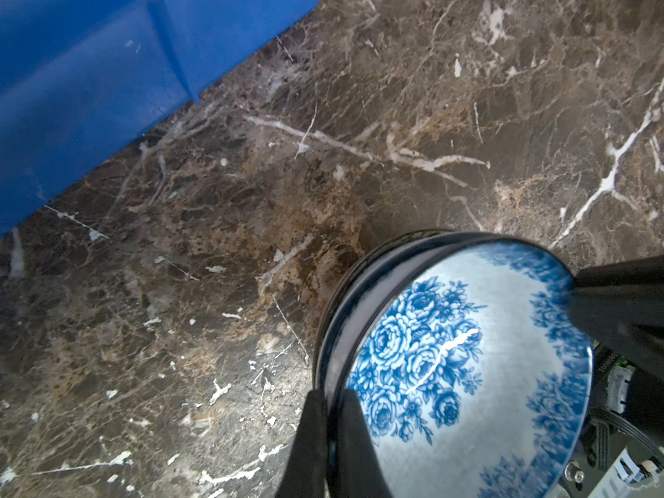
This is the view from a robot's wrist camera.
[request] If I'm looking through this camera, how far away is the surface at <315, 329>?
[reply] About 176mm
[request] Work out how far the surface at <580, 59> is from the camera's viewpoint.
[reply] About 227mm
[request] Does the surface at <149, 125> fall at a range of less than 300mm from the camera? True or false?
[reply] True
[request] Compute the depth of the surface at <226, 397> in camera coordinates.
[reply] About 163mm
